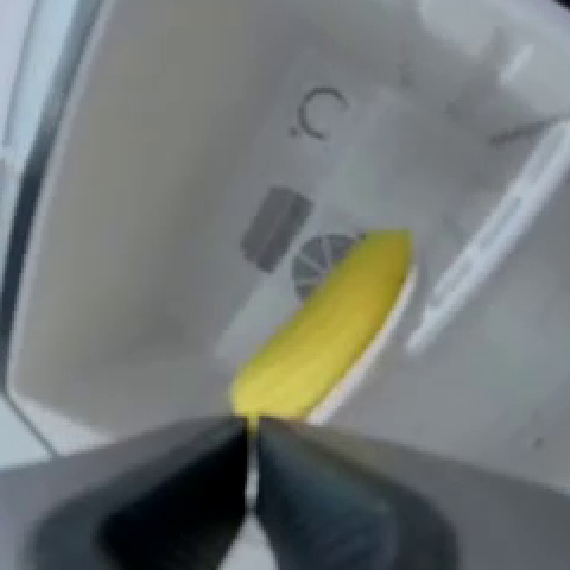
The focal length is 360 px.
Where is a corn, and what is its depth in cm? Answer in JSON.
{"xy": [324, 328], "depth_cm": 19.5}
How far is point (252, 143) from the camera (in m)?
0.328
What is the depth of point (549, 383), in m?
0.256
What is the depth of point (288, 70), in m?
0.294
